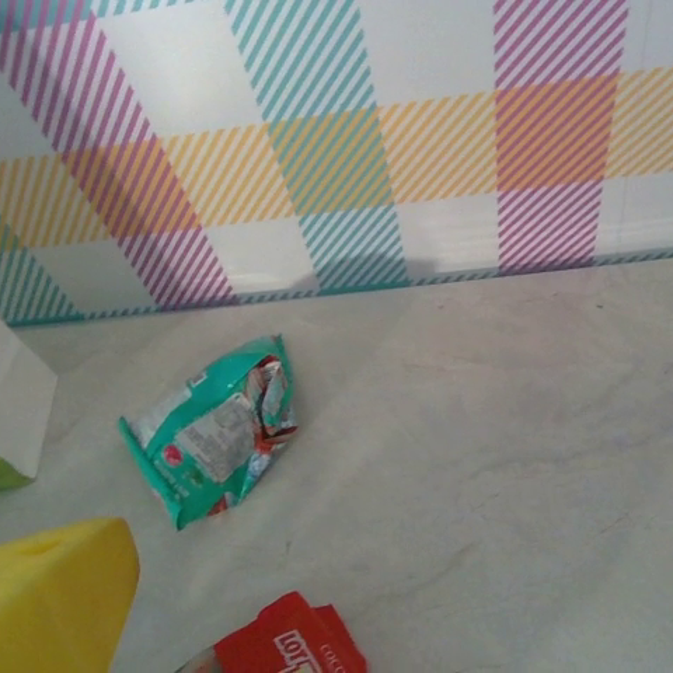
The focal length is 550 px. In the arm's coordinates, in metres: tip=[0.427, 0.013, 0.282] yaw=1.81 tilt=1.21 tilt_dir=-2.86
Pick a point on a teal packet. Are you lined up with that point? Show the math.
Teal packet: at (216, 428)
Where the gripper would land if lowered straight down: below the picture
Gap right in the picture ≈ -0.166 m
Gap up in the picture ≈ 0.188 m
Picture right, in the arm's axes = (cos(yaw), sin(yaw)) = (cos(1.81), sin(1.81)) = (-0.237, 0.972)
Picture up, in the arm's axes = (-sin(yaw), cos(yaw)) = (-0.972, -0.237)
Move = gap right × picture right + gap up × picture up = -0.166 × (-0.237, 0.972) + 0.188 × (-0.972, -0.237) = (-0.143, -0.206) m
Target = tip + move = (0.427, 0.013) + (-0.143, -0.206) = (0.284, -0.193) m
Distance to move = √((-0.143)² + (-0.206)²) = 0.251 m
Lined up (within 0.02 m)? 0.251 ≥ 0.02, so no
